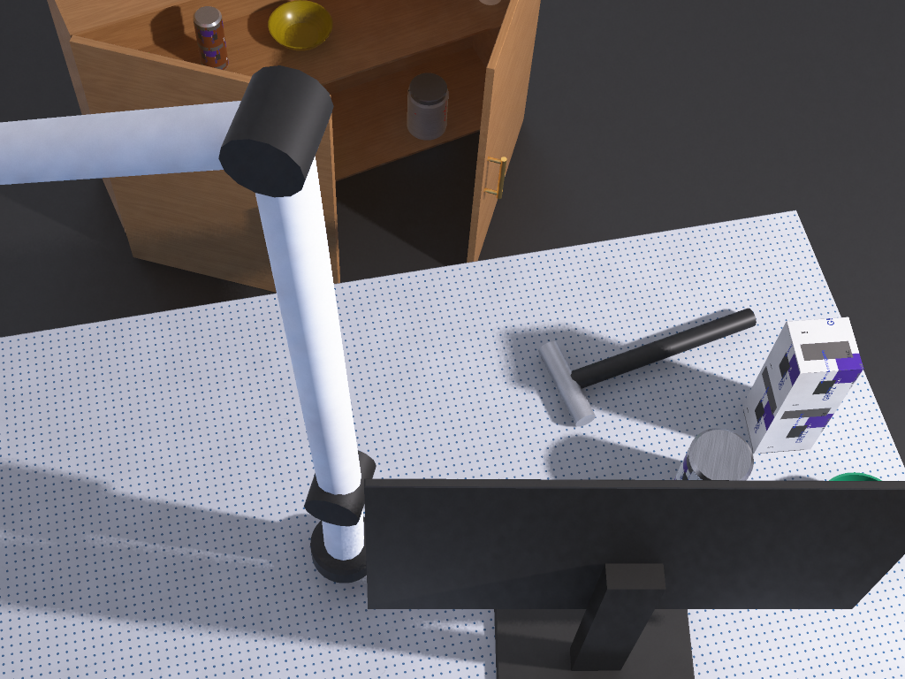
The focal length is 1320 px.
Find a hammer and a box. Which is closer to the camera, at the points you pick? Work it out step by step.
Hammer: at (631, 360), depth ≈ 164.3 cm
Box: at (802, 385), depth ≈ 145.9 cm
Comparison: 145.9 < 164.3
Closer: box
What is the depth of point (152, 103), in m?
2.25
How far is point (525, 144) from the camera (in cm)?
291.3
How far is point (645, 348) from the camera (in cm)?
165.1
